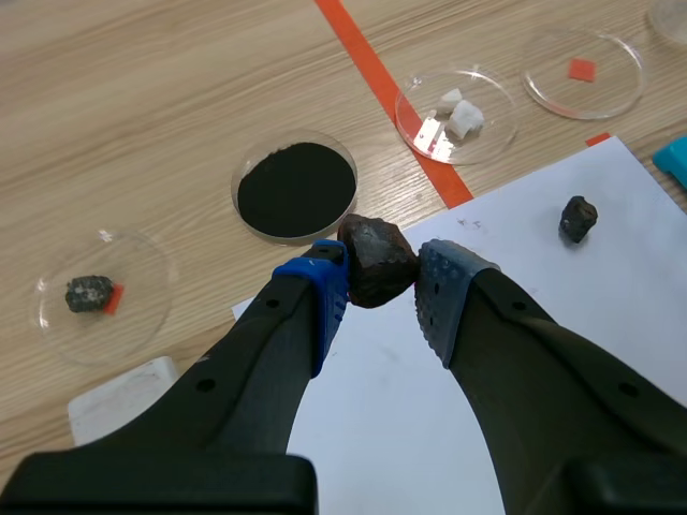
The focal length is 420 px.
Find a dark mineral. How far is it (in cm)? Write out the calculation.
Pixel: (376, 255)
Edges: (372, 218), (389, 301)
Span in pixels = √((389 − 372)² + (301 − 218)²) = 85 px
Physical span ≈ 3.0 cm
Depth = focal length × physical span ÷ span in pixels = 420 × 3.0 ÷ 85 = 14.8 cm
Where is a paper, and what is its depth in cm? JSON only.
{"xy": [622, 290], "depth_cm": 26.0}
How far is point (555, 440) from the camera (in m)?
0.078
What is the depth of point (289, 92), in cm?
33.8
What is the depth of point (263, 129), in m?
0.325
